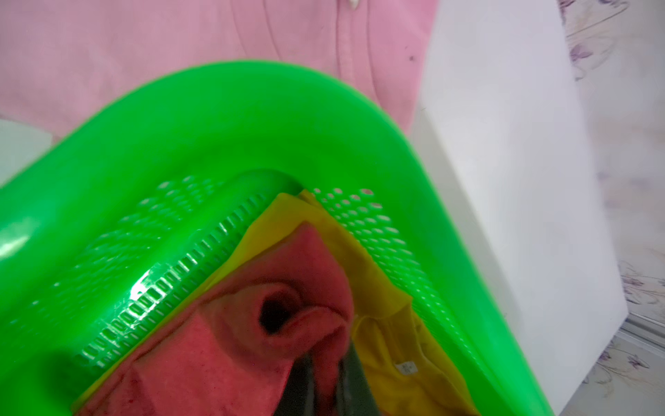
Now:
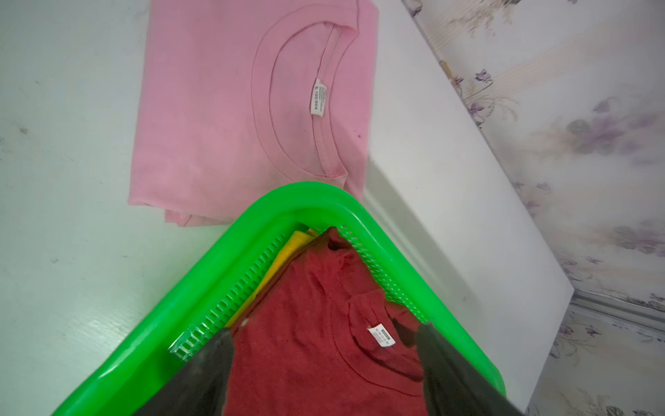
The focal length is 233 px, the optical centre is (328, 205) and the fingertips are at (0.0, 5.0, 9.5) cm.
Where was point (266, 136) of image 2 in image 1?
[251, 23]
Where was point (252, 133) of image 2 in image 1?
[224, 11]
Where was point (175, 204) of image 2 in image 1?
[63, 124]
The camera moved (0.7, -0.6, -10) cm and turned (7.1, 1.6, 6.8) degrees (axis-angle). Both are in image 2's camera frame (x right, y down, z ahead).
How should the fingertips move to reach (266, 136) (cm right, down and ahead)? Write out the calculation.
Same point in image 1: (251, 23)
Lens distortion: small
Corrected for the turn = (251, 23) rotated by (-7.1, -1.6, -6.8) degrees = (232, 74)
Disparity in y = 74 - 136 = -62 px
Pixels from centre = 74 - 205 = -131 px
Depth = (focal length * move down - pixels from centre * move ahead) / disparity = (233 * (-0.6) - (-131) * (-10)) / (-62) = (-139.8 - 1310) / (-62) = -1449.8 / (-62) = 23.4 cm
Right of the camera ~ -6.2 cm
Down from the camera ~ -6.5 cm
Offset = (right, down, depth) - fingertips = (-6.2, -6.5, 23.4) - (0.0, 5.0, 9.5) = (-6.2, -11.5, 13.9) cm
Would the fingertips close on that exact spot? no
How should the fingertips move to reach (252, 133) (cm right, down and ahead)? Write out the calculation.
Same point in image 1: (224, 11)
Lens distortion: small
Corrected for the turn = (224, 11) rotated by (-7.1, -1.6, -6.8) degrees = (206, 66)
Disparity in y = 66 - 133 = -67 px
Pixels from centre = 66 - 205 = -139 px
Depth = (focal length * move down - pixels from centre * move ahead) / disparity = (233 * (-0.6) - (-139) * (-10)) / (-67) = (-139.8 - 1390) / (-67) = -1529.8 / (-67) = 22.8 cm
Right of the camera ~ -7.5 cm
Down from the camera ~ -6.6 cm
Offset = (right, down, depth) - fingertips = (-7.5, -6.6, 22.8) - (0.0, 5.0, 9.5) = (-7.5, -11.6, 13.3) cm
Would the fingertips close on that exact spot? no
